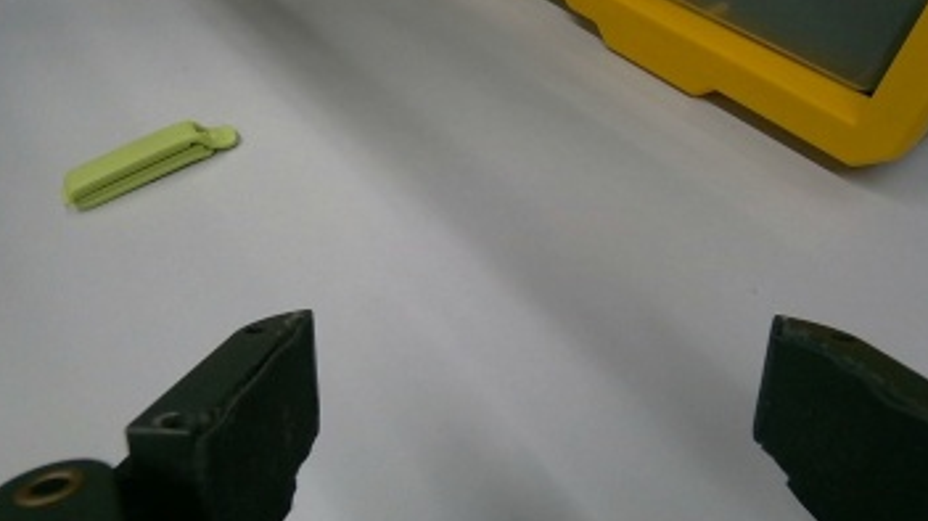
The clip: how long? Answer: 6.6 cm
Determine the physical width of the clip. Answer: 1.7 cm
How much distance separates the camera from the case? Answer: 20.9 cm
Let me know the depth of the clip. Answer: 22.3 cm
